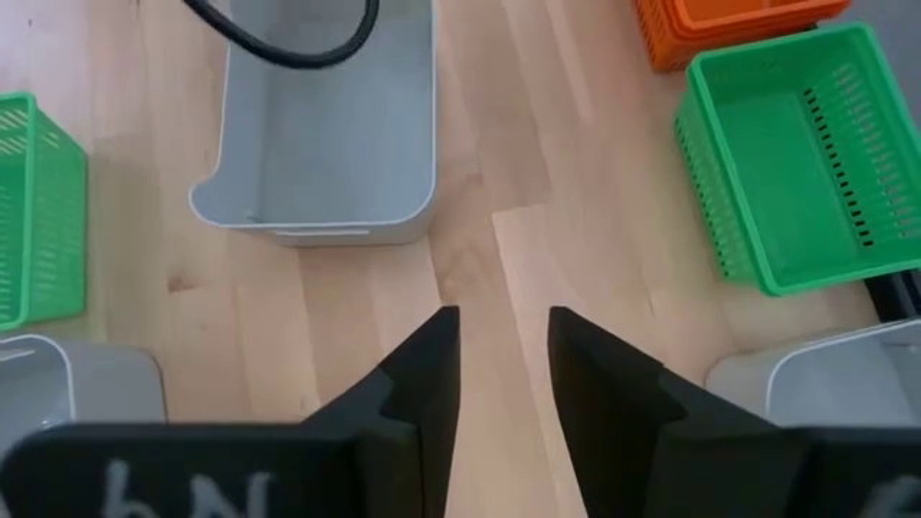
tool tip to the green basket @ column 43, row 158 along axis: 8.1in.
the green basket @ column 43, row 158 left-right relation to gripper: Left.
